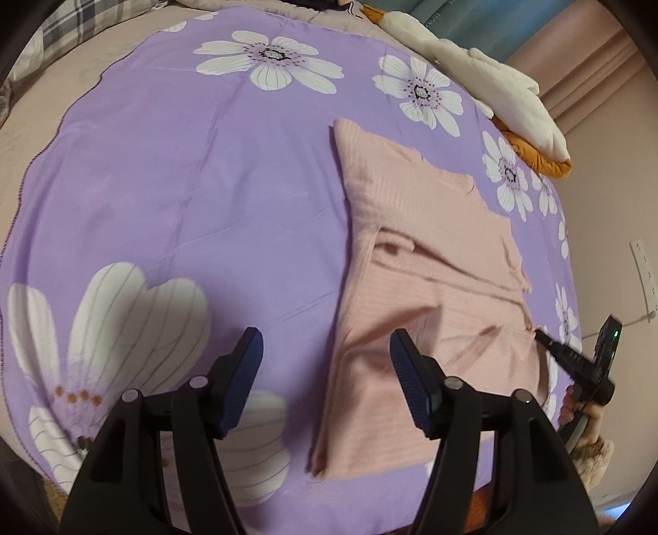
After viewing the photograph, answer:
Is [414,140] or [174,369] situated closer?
[174,369]

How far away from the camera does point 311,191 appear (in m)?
0.20

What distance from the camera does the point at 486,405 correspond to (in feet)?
0.21

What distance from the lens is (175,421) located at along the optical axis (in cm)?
5.3

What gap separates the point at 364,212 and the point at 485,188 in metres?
0.37

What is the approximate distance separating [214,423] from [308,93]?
343mm

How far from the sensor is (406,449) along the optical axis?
130 millimetres

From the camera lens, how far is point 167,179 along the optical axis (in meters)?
0.15

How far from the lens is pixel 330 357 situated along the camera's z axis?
0.513 ft

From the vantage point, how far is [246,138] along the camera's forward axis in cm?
19.6

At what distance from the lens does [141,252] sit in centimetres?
12.4

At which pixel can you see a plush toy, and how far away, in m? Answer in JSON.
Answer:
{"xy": [485, 78], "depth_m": 0.452}

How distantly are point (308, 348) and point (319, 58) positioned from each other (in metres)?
0.47

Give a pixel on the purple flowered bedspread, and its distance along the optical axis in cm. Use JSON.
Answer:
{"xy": [206, 185], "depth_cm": 16.2}

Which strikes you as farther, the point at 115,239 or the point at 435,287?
the point at 435,287

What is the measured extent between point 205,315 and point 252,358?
51mm

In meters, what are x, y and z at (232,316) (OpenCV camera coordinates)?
(-0.058, 0.028, 0.139)

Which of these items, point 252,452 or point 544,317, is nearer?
point 252,452

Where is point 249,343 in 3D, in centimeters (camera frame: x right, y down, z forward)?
(-3.5, 3.2, 10.2)
